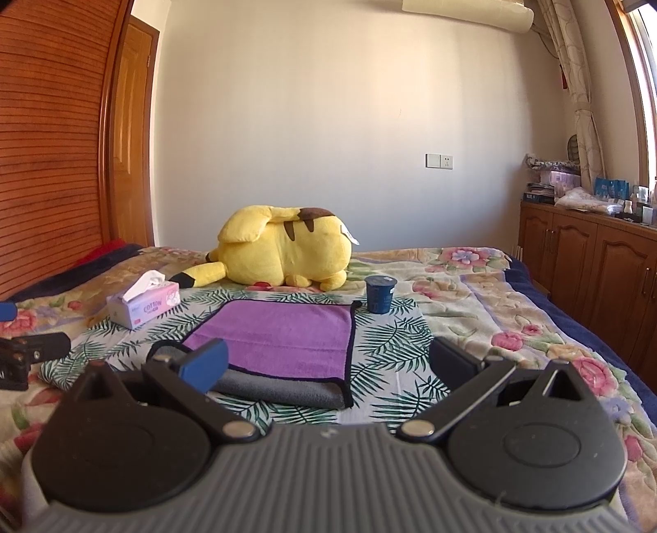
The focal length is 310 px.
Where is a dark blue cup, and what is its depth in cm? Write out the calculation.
Position in the image: (380, 285)
Opposite edges: (380, 275), (380, 313)
Size in the image = 313 - 275 = 38 px
Physical size: about 7.9 cm
Depth = focal length * physical size / size in the image = 310 * 7.9 / 38 = 64.4 cm
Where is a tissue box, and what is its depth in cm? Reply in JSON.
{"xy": [154, 302], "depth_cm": 55.2}
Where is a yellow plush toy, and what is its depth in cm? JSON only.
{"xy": [295, 247], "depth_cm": 81.9}
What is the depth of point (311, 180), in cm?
176.1
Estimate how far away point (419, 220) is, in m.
1.765
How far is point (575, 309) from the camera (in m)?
1.085
